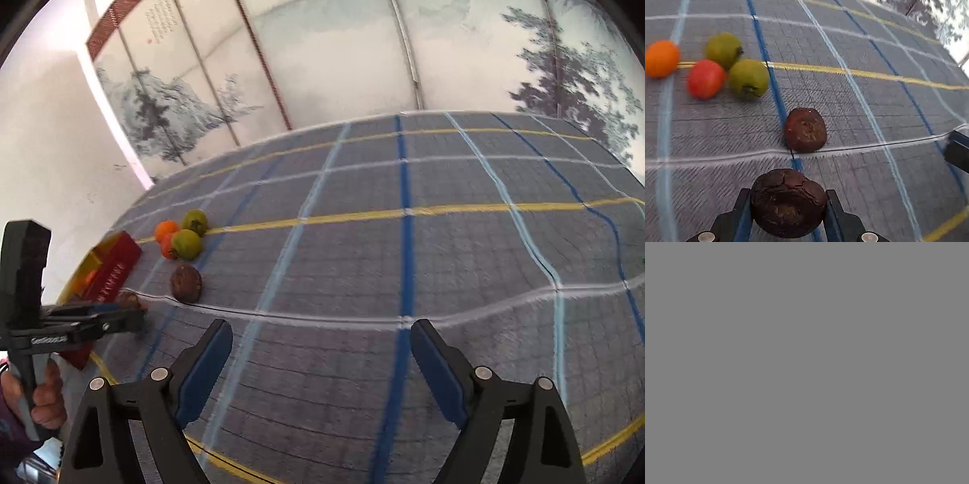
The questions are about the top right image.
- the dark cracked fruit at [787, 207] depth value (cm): 10.1
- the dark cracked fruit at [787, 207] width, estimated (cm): 3.8
